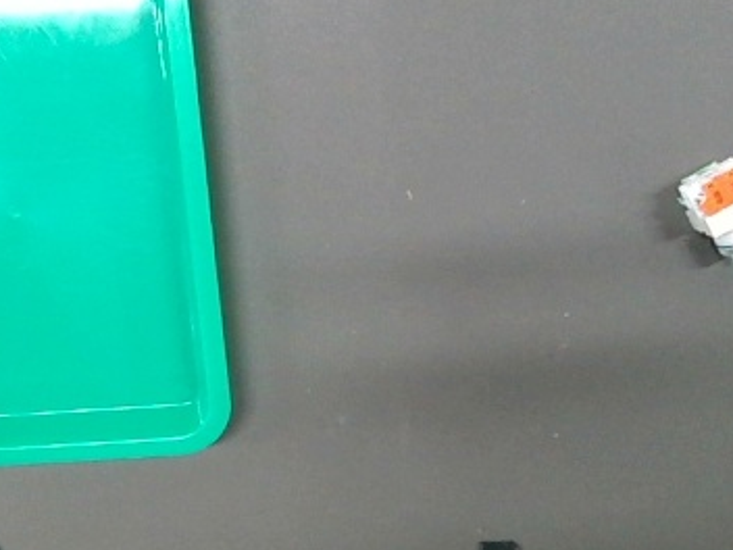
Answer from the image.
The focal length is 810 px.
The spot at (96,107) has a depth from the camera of 19.6in.
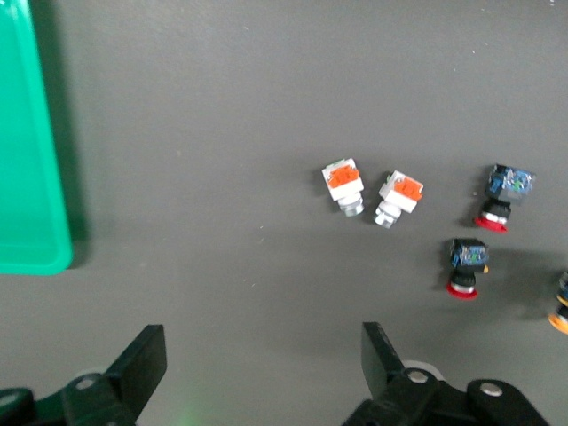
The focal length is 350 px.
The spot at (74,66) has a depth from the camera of 14.1in.
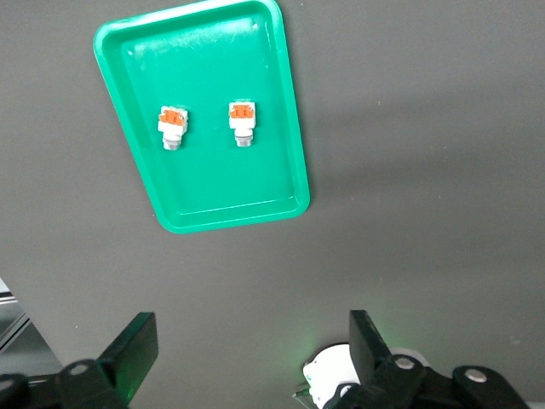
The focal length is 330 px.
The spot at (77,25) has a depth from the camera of 18.4in.
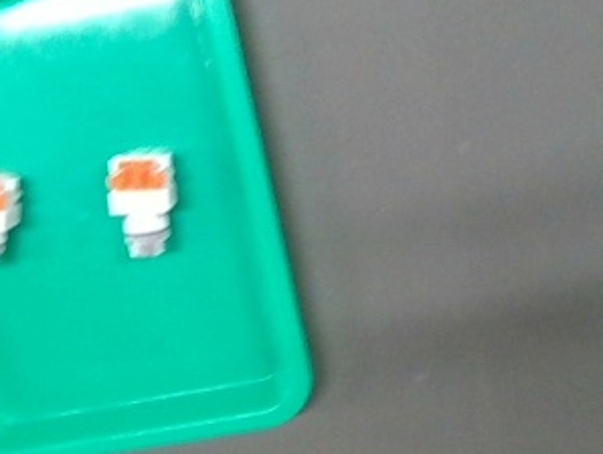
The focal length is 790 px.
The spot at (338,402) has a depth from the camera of 21.9in.
